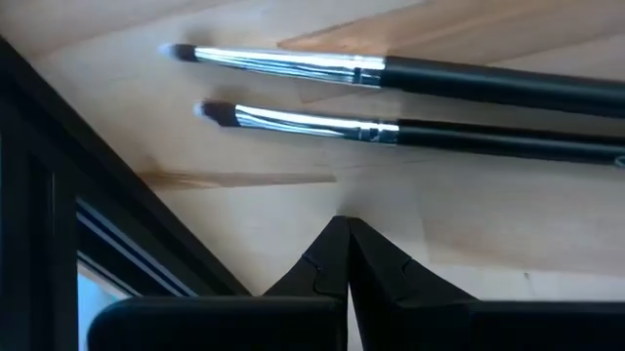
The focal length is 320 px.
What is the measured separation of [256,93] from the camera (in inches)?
3.15

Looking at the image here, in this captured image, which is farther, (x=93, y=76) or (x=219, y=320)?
(x=93, y=76)

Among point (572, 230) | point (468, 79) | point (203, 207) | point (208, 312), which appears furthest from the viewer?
point (203, 207)

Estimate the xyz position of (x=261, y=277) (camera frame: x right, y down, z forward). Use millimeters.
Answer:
(-25, 48, 151)

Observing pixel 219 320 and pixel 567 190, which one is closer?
pixel 219 320

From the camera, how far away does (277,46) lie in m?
0.07

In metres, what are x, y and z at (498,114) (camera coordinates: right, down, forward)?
(0.040, -0.014, 0.068)

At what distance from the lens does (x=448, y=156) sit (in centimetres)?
8.0

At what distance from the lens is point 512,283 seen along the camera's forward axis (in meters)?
0.11

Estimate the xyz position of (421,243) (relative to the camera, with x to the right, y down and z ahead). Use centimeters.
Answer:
(3.5, 2.2, 10.4)

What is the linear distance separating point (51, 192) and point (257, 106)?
3.04 inches

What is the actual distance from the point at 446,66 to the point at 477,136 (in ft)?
0.06

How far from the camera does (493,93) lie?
0.06m

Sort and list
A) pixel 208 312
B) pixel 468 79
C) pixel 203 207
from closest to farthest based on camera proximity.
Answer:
pixel 208 312 → pixel 468 79 → pixel 203 207

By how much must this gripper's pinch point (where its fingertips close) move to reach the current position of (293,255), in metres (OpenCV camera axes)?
(-0.019, 0.013, 0.020)

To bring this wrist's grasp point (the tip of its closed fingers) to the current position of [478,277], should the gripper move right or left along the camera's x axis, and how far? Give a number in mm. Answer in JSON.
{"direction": "right", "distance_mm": 48}

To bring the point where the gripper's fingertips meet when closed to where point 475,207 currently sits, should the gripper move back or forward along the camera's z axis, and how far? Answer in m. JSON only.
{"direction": "back", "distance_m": 0.020}

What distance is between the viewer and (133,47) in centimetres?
7.9

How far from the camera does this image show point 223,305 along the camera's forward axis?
0.115 ft

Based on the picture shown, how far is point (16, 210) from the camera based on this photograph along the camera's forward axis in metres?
0.10

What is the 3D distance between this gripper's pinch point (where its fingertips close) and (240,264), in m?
0.06

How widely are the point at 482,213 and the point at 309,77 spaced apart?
6.3 cm

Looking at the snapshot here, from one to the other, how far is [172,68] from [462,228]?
0.09m

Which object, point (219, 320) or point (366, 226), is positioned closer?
point (219, 320)

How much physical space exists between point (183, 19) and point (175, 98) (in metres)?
0.02

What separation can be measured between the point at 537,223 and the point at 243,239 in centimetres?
10.2

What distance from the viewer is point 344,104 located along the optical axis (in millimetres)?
76
